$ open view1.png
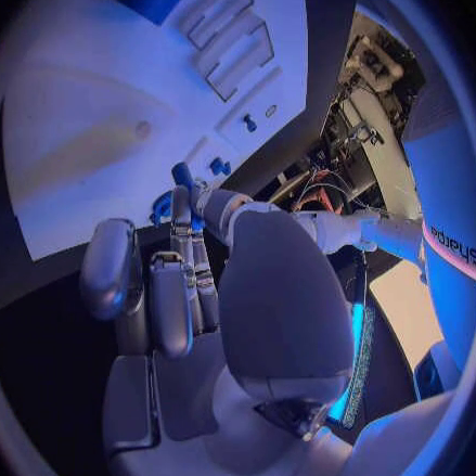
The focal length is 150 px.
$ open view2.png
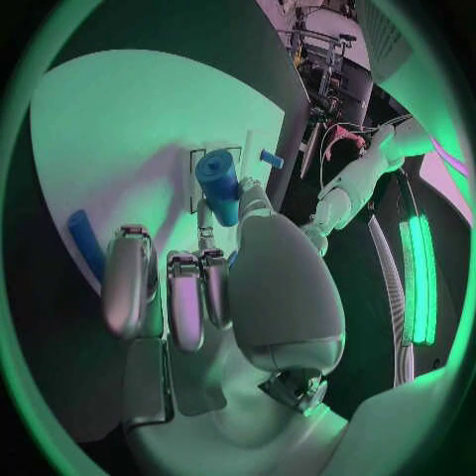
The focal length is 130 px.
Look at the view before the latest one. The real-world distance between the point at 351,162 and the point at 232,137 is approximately 1559mm.
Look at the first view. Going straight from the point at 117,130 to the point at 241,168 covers 305mm.
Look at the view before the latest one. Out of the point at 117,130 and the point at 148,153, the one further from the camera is the point at 148,153.
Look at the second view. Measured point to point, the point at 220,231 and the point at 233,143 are 123mm apart.
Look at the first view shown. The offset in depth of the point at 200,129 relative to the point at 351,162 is -979mm.
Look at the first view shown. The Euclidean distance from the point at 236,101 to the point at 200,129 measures 56mm.
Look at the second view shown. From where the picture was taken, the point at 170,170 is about 106mm away.
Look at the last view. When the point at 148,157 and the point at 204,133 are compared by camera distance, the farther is the point at 204,133.
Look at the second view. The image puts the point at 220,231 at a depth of 239mm.
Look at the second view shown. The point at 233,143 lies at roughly 162mm from the camera.
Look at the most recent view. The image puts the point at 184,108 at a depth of 88mm.
